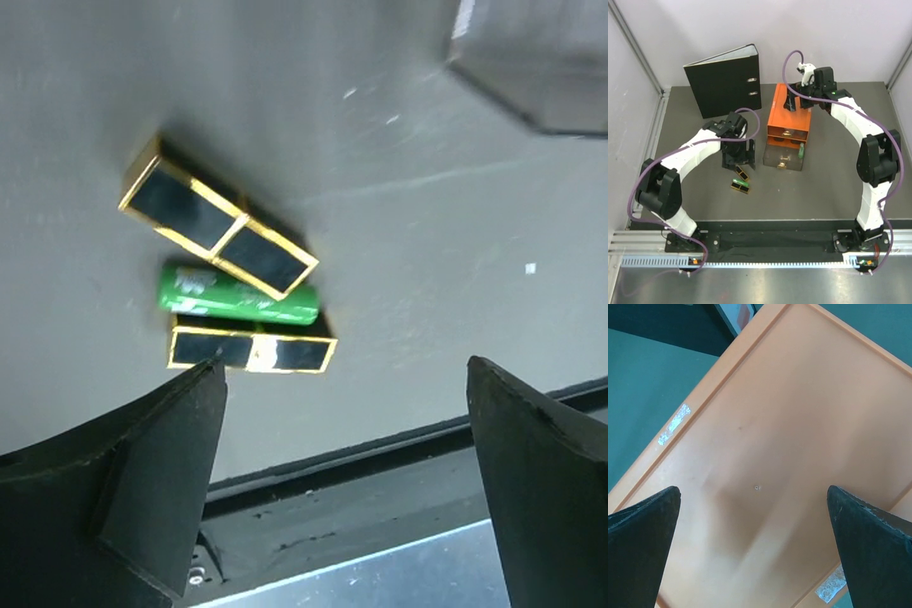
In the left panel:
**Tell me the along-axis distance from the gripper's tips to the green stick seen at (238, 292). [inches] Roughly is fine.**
roughly 2in

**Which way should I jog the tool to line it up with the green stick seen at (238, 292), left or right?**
left

